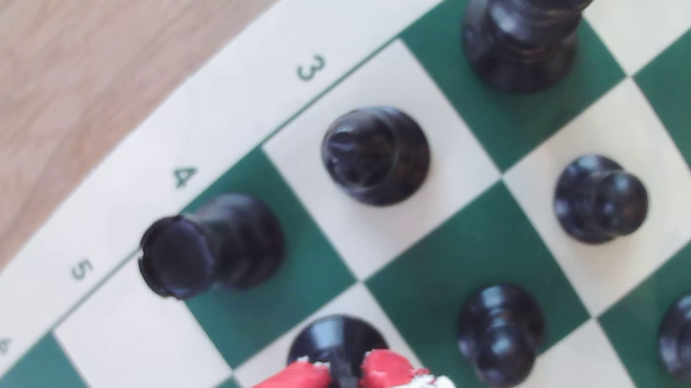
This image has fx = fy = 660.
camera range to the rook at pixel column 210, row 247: 11.5 centimeters.
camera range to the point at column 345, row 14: 14.1 centimeters.
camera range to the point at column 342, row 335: 13.6 centimeters.
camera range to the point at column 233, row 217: 13.3 centimeters.
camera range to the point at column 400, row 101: 14.0 centimeters.
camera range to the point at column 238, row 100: 14.6 centimeters.
